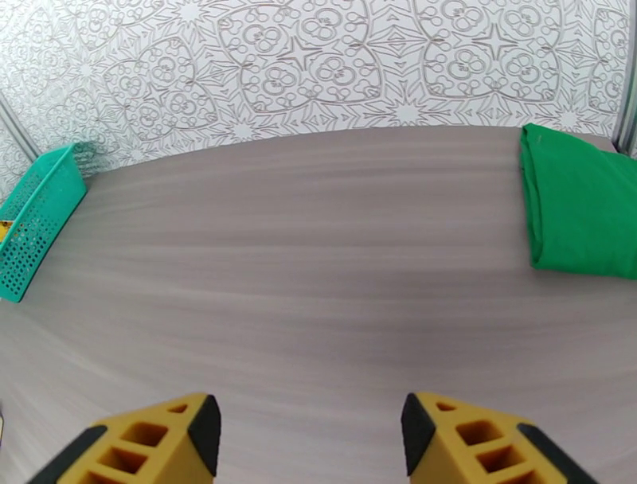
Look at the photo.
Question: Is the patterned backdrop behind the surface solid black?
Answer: No, it's white with grey line patterns.

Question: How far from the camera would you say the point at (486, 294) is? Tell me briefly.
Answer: Approximately 24.1 cm.

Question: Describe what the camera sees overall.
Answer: A mostly empty greyish-brown surface stretches out in front of a patterned white backdrop. A teal perforated basket sits at the left and a folded green cloth lies at the right. Two yellow gripper fingers with black pads reach in from the bottom edge.

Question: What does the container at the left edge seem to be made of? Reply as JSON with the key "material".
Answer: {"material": "plastic"}

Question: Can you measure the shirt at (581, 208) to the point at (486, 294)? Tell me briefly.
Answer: I'd say 11.9 cm.

